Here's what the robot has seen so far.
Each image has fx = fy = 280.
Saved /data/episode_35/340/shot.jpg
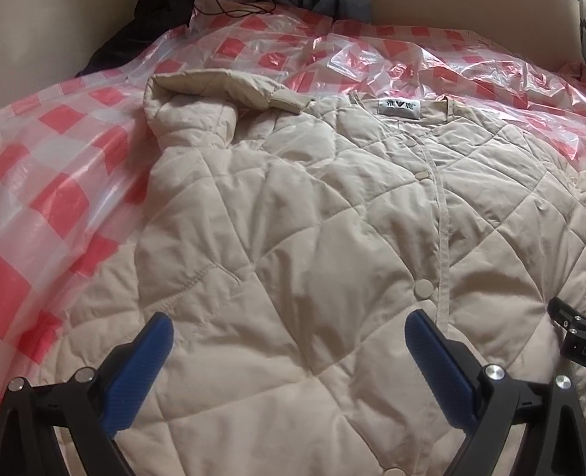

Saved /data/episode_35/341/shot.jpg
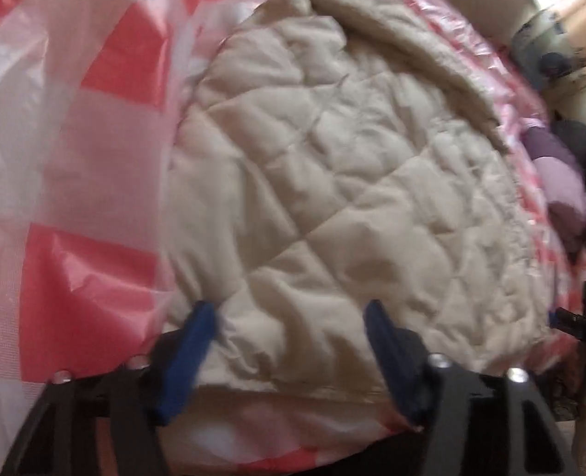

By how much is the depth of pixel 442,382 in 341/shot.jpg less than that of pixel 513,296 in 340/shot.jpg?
10.5 cm
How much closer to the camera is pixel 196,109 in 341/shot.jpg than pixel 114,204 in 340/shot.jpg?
14.4 cm
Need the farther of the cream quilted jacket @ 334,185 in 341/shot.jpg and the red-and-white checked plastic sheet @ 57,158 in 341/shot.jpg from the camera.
the cream quilted jacket
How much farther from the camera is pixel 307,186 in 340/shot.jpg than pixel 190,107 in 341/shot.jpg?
10.0 cm
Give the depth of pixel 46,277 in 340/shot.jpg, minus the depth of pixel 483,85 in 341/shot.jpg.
-37.5 cm
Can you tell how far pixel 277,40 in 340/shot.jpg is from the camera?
57.1 cm
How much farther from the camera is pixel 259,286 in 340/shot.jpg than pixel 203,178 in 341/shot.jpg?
6.5 cm
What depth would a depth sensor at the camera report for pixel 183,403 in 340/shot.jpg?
13.4 cm
